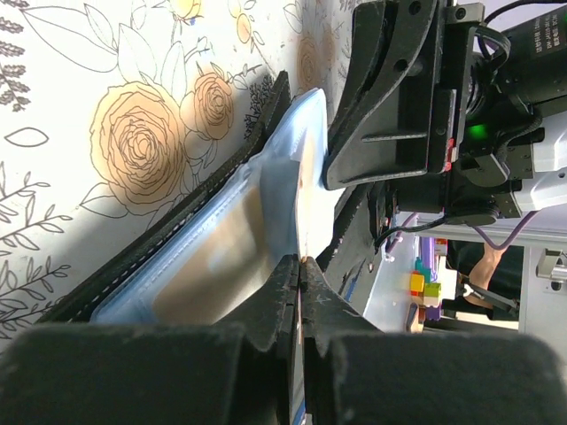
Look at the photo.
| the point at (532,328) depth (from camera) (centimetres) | 100 |
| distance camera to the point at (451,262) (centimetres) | 156 |
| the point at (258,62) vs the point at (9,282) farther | point at (258,62) |
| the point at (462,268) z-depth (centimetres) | 150 |
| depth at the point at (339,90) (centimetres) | 29 |
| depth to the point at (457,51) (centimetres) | 22 |
